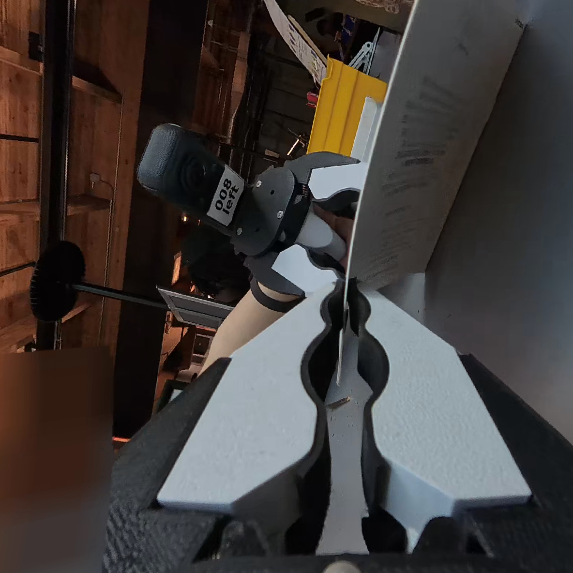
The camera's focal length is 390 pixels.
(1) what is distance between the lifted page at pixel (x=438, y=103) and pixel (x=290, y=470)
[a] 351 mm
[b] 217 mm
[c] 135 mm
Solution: c
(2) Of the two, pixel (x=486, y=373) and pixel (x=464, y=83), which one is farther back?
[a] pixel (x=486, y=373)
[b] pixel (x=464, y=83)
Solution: b
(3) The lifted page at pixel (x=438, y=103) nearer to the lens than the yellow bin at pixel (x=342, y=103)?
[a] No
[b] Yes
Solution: b
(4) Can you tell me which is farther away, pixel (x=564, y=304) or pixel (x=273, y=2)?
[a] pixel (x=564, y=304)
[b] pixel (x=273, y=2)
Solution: b
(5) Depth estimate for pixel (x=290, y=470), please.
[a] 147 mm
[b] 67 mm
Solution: b
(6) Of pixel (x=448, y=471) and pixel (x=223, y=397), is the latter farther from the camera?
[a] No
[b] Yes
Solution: b
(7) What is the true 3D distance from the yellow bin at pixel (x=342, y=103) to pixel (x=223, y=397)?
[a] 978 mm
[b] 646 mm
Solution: b
